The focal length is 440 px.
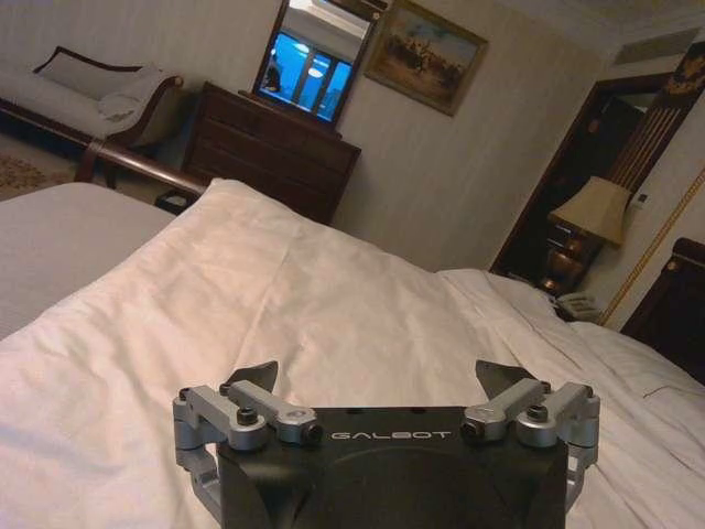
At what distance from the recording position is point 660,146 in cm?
255.3

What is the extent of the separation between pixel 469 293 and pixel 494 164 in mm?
2352

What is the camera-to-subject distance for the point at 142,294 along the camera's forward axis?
0.773 meters

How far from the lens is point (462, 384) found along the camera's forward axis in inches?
38.86

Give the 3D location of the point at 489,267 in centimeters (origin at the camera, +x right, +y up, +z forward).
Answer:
(124.9, 3.5, 401.3)

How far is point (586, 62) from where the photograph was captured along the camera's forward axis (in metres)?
3.461

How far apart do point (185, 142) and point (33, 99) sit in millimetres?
954

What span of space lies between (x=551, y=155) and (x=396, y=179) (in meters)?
1.349

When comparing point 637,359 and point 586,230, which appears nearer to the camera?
point 637,359

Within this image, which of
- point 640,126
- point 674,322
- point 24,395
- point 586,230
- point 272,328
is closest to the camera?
point 24,395

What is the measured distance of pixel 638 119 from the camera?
3.098m

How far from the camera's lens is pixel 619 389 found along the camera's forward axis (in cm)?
114.6

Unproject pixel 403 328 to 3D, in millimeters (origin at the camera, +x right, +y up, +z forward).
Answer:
(128, -151, 1134)

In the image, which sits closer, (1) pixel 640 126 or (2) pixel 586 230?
(2) pixel 586 230

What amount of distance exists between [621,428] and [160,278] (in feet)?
3.392

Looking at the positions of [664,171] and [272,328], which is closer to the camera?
[272,328]

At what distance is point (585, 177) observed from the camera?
3355 millimetres

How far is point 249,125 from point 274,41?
767 millimetres

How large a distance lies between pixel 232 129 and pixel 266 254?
2.145 m

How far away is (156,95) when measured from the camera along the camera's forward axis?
269.4 cm

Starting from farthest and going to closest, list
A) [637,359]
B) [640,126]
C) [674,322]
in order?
[640,126], [674,322], [637,359]

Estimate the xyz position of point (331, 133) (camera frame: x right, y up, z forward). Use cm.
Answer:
(-16.9, 98.7, 312.2)

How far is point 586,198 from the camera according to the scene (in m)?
2.492
